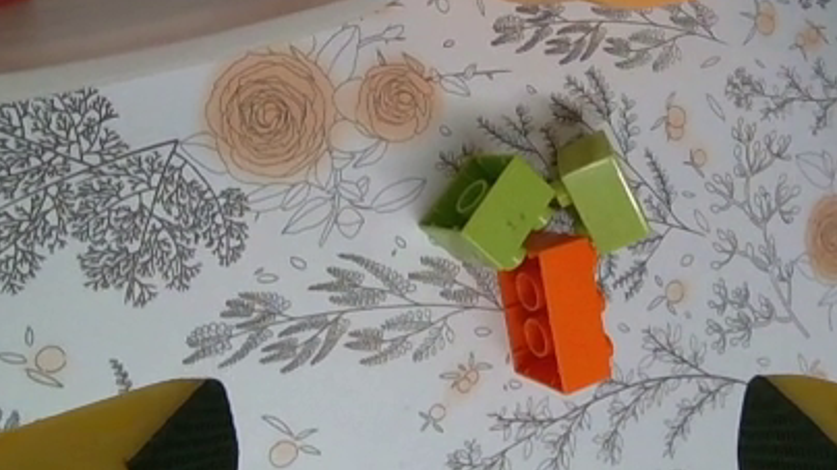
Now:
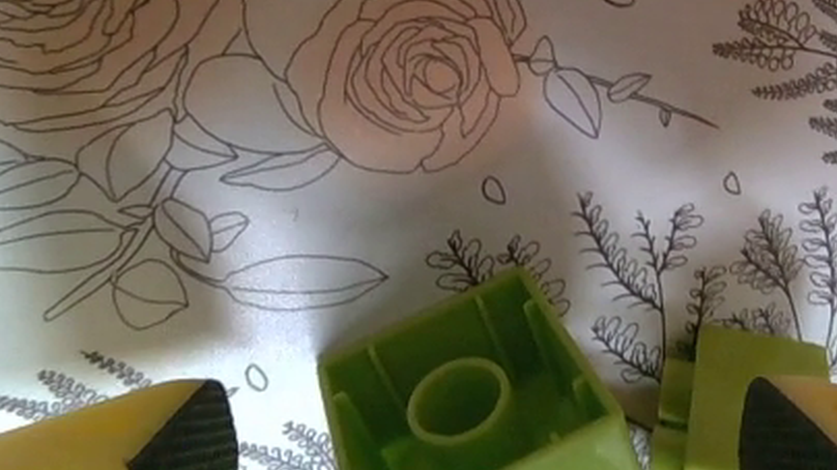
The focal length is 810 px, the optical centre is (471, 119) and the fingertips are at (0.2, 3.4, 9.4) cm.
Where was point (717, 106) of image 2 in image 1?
[506, 63]
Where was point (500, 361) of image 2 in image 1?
[480, 183]
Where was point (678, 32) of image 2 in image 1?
[476, 44]
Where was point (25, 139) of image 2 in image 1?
[289, 179]
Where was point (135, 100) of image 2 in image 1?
[315, 150]
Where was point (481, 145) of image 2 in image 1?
[431, 115]
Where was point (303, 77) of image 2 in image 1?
[362, 118]
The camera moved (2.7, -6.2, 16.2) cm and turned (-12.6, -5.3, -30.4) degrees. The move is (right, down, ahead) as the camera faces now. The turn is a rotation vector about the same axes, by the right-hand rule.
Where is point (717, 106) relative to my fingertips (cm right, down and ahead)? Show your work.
Match in image 1: (506, 63)
Lens distortion: small
Corrected for the turn = (506, 63) rotated by (12.6, 5.3, 30.4) degrees = (653, -67)
Disparity in y = -67 - 106 = -173 px
Pixels from centre = -67 - 119 = -186 px
Depth = (focal length × move down - pixels from centre × move ahead) / disparity = (810 × (-6.2) - (-186) × 16.2) / (-173) = (-5022 - (-3013.2)) / (-173) = -2008.8 / (-173) = 11.6 cm
Right of the camera = (x - centre x) × depth / focal length = (717 - 471) × 11.6 / 810 = 3.5 cm
Down from the camera = (y - centre y) × depth / focal length = (106 - 119) × 11.6 / 810 = -0.2 cm
From the fingertips = (right, down, depth) - fingertips = (3.5, -0.2, 11.6) - (0.2, 3.4, 9.4) = (3.3, -3.6, 2.2) cm
Between the fingers? no
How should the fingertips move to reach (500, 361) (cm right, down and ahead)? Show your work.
Match in image 1: (480, 183)
Lens distortion: small
Corrected for the turn = (480, 183) rotated by (12.6, 5.3, 30.4) degrees = (565, 28)
Disparity in y = 28 - 361 = -333 px
Pixels from centre = 28 - 119 = -91 px
Depth = (focal length × move down - pixels from centre × move ahead) / disparity = (810 × (-6.2) - (-91) × 16.2) / (-333) = (-5022 - (-1474.2)) / (-333) = -3547.8 / (-333) = 10.7 cm
Right of the camera = (x - centre x) × depth / focal length = (500 - 471) × 10.7 / 810 = 0.4 cm
Down from the camera = (y - centre y) × depth / focal length = (361 - 119) × 10.7 / 810 = 3.2 cm
From the fingertips = (right, down, depth) - fingertips = (0.4, 3.2, 10.7) - (0.2, 3.4, 9.4) = (0.2, -0.2, 1.3) cm
Between the fingers? maybe
